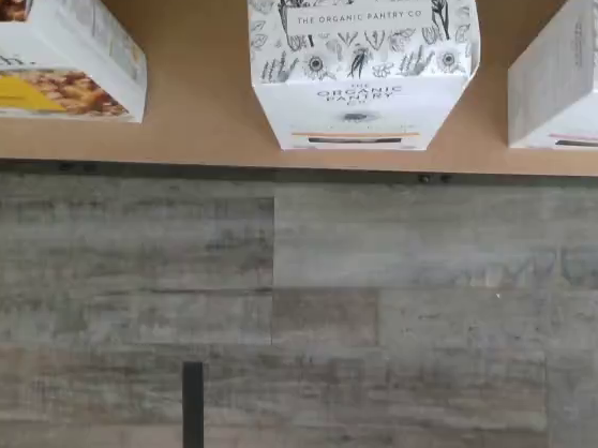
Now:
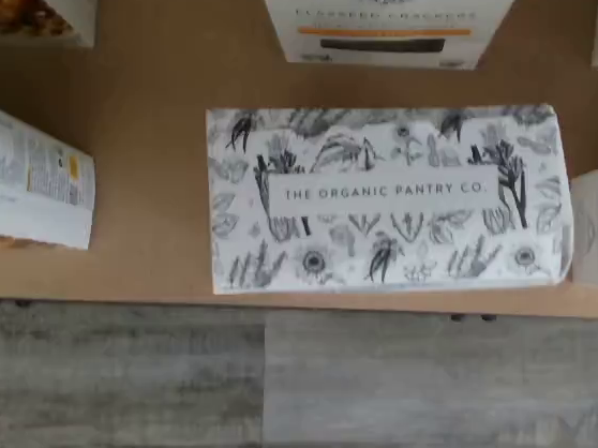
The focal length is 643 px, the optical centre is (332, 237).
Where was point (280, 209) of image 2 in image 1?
[294, 30]
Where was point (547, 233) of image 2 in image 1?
[461, 42]
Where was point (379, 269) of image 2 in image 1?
[357, 68]
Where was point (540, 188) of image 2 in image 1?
[457, 13]
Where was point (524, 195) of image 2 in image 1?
[447, 18]
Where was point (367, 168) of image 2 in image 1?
[349, 3]
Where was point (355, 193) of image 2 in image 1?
[342, 19]
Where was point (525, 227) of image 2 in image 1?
[448, 39]
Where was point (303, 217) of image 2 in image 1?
[309, 35]
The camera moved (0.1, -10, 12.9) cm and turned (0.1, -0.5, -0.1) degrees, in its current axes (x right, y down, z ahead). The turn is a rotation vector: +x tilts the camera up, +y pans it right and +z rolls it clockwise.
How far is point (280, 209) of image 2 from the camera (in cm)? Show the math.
In image 1: (294, 30)
Lens distortion: small
With the camera's turn undone = (294, 30) rotated by (-0.1, 0.5, 0.1) degrees = (300, 31)
Disparity in y = 31 - 209 = -178 px
Pixels from centre = 31 - 237 = -206 px
Depth = (focal length * move down - pixels from centre * move ahead) / disparity = (643 * (-10) - (-206) * 12.9) / (-178) = (-6430 - (-2657.4)) / (-178) = -3772.6 / (-178) = 21.2 cm
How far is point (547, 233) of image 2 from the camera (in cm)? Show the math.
In image 1: (461, 42)
Lens distortion: small
With the camera's turn undone = (461, 42) rotated by (-0.1, 0.5, 0.1) degrees = (467, 43)
Disparity in y = 43 - 233 = -190 px
Pixels from centre = 43 - 237 = -194 px
Depth = (focal length * move down - pixels from centre * move ahead) / disparity = (643 * (-10) - (-194) * 12.9) / (-190) = (-6430 - (-2502.6)) / (-190) = -3927.4 / (-190) = 20.7 cm
